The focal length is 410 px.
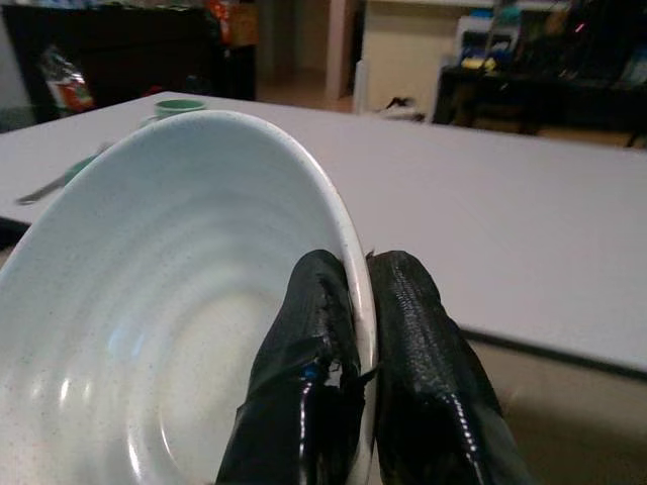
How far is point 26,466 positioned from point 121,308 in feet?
0.177

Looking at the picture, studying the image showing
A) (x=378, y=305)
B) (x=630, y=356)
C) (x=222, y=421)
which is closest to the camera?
(x=378, y=305)

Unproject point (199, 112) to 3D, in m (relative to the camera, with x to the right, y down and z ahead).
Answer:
(-0.036, -0.037, 0.121)

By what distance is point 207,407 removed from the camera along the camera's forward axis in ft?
0.426

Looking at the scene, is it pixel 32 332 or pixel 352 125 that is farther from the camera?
pixel 352 125

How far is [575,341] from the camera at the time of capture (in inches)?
12.32

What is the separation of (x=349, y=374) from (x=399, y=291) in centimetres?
1.8

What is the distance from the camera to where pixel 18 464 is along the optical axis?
137mm

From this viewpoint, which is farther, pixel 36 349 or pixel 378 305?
pixel 36 349

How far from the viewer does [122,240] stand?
15.2cm

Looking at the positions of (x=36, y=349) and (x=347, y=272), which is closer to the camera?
(x=347, y=272)

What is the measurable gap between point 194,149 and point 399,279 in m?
0.086

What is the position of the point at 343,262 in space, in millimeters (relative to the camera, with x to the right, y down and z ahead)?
(4, 5, 80)

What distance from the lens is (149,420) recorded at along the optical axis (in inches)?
5.37

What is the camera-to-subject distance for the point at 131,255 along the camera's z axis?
153mm

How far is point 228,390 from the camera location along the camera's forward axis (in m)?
0.129

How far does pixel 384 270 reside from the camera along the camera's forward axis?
7.8 cm

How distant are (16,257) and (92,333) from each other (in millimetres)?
37

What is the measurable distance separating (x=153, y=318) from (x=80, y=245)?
0.123 feet

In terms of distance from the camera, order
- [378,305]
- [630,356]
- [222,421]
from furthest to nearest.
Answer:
[630,356] → [222,421] → [378,305]

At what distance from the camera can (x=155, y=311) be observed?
0.151 meters

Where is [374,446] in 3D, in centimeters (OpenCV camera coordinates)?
(0.8, 3.3, 6.6)

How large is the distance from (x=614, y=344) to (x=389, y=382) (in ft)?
1.086
